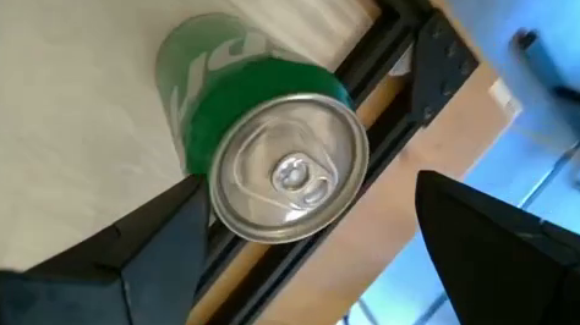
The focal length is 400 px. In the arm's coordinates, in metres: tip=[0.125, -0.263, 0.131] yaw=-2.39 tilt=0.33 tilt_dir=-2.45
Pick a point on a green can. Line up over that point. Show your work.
Green can: pixel (252, 142)
Spot straight below the gripper: (285, 159)
Error right in the picture ≈ -0.011 m
Error up in the picture ≈ 0.007 m
Picture right, in the arm's axes = (cos(yaw), sin(yaw)) = (cos(-2.39), sin(-2.39)) = (-0.731, -0.683)
Picture up, in the arm's axes = (-sin(yaw), cos(yaw)) = (0.683, -0.731)
Move = error right · picture right + error up · picture up = -0.011 · (-0.731, -0.683) + 0.007 · (0.683, -0.731) = (0.013, 0.002) m
Goal = tip + move = (0.125, -0.263) + (0.013, 0.002) = (0.138, -0.261) m
Distance to move = √(0.013² + 0.002²) = 0.013 m
Lined up to begin with (within 0.02 m)? 0.013 < 0.02, so yes
